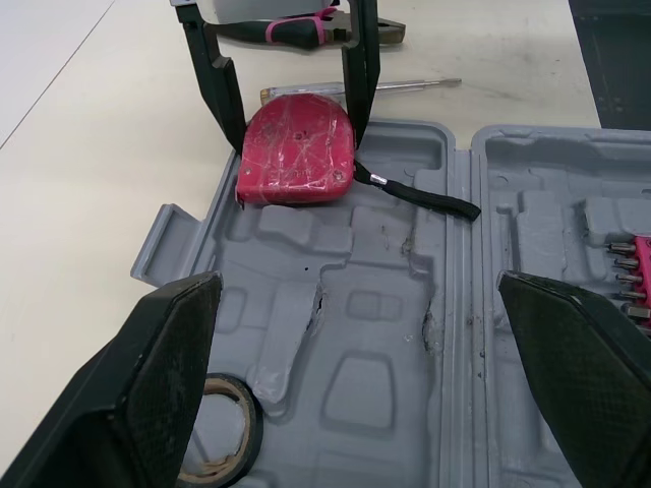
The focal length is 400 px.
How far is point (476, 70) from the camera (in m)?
0.27
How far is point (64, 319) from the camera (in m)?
0.20
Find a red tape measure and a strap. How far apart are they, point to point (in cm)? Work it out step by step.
Red tape measure: at (296, 153), depth ≈ 20.1 cm
Strap: at (423, 198), depth ≈ 19.0 cm
Difference in the image plane ≈ 6.6 cm
Depth difference = 20.1 − 19.0 = 1.1 cm
Distance = √(difference in the image plane² + depth difference²) = √(6.6² + 1.1²) = 6.7 cm
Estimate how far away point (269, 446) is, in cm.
15.8
